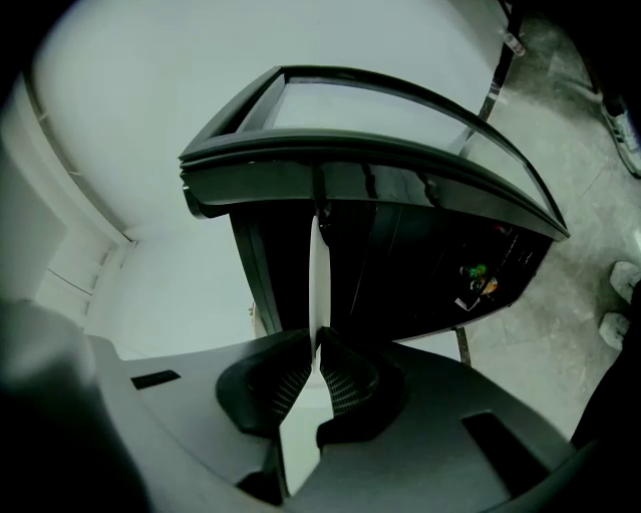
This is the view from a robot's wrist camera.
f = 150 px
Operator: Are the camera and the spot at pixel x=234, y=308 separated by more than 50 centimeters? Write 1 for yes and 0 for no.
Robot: 1
